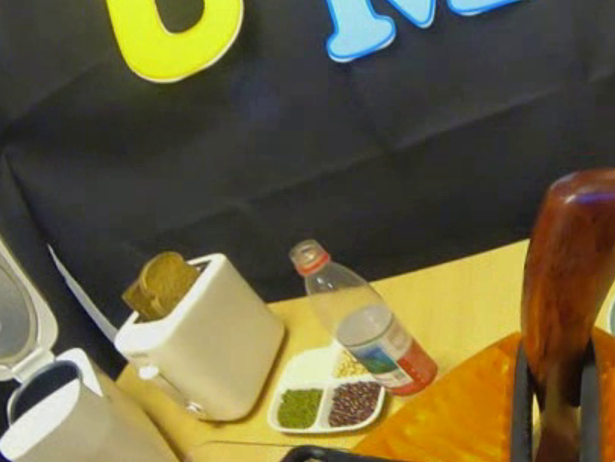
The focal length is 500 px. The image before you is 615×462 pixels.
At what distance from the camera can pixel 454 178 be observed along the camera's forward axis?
0.79 m

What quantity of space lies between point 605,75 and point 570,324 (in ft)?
2.31

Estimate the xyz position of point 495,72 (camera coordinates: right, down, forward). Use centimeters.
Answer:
(28.4, -27.9, 67.5)

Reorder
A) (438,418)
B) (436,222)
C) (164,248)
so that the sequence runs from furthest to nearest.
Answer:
(164,248) → (436,222) → (438,418)

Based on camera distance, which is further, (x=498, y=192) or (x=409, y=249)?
(x=409, y=249)

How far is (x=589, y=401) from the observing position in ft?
0.31

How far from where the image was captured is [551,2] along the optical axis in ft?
1.93

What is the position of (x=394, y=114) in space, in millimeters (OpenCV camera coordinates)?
(139, -214, 768)

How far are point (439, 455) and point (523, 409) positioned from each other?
2.6 cm

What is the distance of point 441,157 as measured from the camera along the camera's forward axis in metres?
0.78

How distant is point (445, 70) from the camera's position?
0.70 meters

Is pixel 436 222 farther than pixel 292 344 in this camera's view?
Yes

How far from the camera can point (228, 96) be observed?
2.790 ft

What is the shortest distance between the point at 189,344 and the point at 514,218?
0.58 m

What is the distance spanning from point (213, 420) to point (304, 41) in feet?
2.18

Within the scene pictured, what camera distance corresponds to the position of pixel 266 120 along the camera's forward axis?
0.85 m

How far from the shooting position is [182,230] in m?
1.01

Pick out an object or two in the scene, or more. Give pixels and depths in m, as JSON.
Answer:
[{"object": "wooden spoon", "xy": [577, 286], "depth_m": 0.095}]
